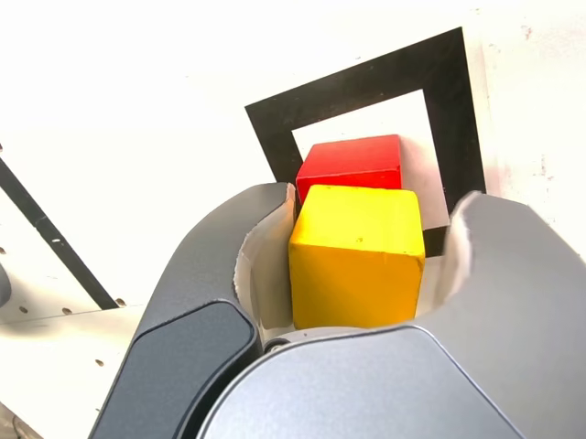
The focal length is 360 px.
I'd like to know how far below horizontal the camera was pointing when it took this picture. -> 56°
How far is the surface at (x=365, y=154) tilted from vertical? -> 0°
